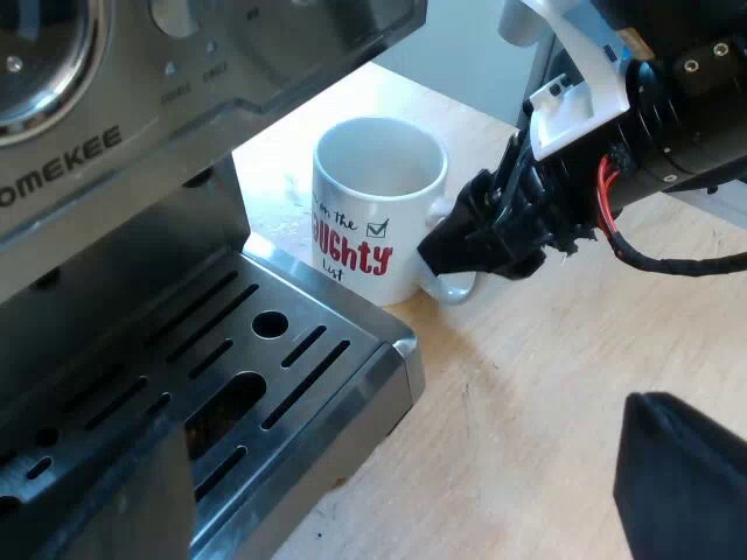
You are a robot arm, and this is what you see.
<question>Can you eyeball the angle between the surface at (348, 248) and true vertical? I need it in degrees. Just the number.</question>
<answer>3</answer>
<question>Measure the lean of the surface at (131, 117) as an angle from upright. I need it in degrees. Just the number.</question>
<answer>2</answer>
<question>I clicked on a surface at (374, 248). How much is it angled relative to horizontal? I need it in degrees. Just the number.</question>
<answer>88</answer>
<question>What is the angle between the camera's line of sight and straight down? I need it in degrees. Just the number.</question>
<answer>44</answer>
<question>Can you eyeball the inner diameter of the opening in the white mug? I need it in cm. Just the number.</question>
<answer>8</answer>
